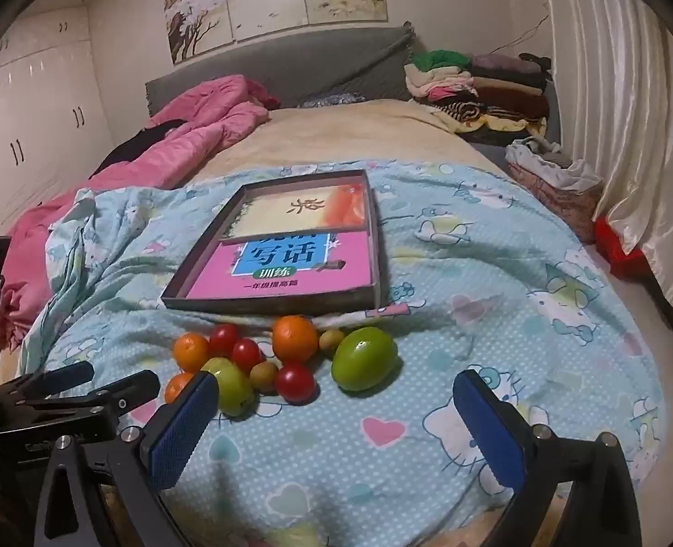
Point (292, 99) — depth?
69.0 inches

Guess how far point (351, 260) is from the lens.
12.2 inches

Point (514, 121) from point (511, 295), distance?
62.7 inches

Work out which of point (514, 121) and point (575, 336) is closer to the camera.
point (575, 336)

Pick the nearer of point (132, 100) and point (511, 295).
point (511, 295)

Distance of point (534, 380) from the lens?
6.8 inches

